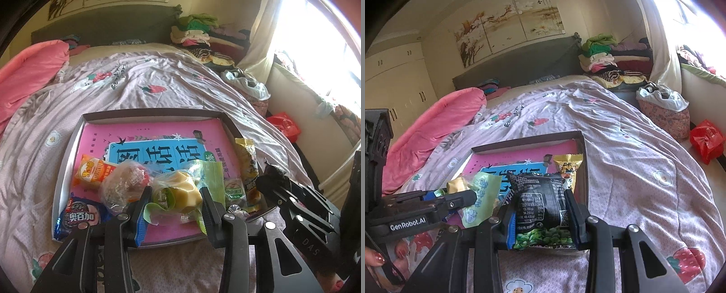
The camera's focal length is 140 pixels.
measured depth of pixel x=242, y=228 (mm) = 64
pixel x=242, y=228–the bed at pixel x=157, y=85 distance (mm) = 440
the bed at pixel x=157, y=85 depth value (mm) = 404
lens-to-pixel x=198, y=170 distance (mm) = 135
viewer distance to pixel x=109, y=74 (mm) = 408
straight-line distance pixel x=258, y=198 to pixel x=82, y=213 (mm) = 231
